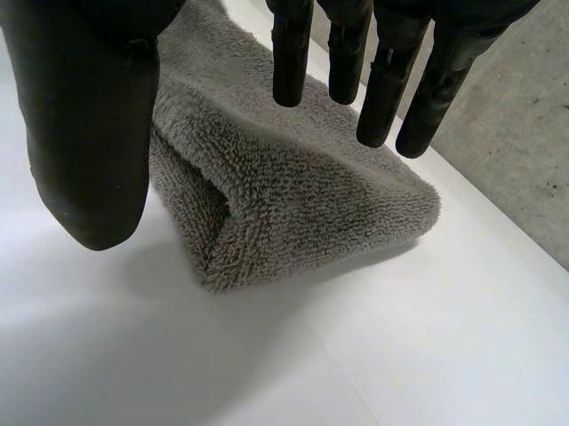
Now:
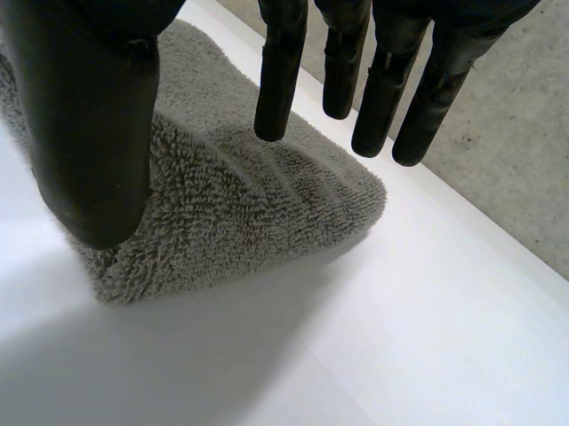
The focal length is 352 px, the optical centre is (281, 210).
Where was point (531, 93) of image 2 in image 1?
out of view
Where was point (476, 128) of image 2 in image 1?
[564, 174]
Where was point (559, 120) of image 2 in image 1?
out of view
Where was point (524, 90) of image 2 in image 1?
out of view
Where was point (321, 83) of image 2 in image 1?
hidden
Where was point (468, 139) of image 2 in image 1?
[554, 186]
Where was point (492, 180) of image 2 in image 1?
out of view
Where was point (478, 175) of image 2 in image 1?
[562, 226]
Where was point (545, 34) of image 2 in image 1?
out of view
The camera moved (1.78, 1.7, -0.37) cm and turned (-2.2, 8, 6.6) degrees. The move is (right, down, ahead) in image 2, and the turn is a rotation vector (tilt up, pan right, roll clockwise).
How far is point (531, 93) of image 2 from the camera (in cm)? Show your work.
Same point in image 1: out of view, so can't triangulate
Depth ≈ 52.5 cm
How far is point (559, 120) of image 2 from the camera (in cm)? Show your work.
Same point in image 1: out of view, so can't triangulate
Depth ≈ 51.4 cm
